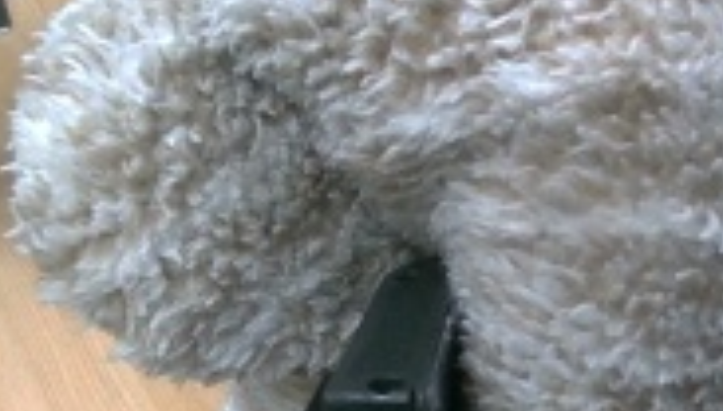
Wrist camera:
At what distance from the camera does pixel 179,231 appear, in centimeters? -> 10.2
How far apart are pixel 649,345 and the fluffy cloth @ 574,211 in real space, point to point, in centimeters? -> 1.6
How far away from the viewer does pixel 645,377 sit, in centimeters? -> 8.3
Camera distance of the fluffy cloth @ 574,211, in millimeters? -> 86
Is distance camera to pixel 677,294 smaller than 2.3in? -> No.
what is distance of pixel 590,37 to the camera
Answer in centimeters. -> 8.6
